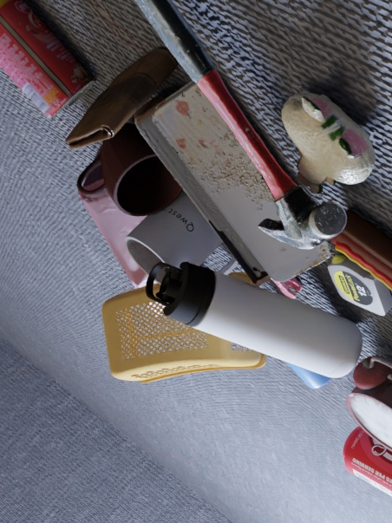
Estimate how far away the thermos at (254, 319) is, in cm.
87.0
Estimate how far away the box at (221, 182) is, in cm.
79.2
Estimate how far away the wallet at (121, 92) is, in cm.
76.5
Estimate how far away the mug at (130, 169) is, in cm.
87.0
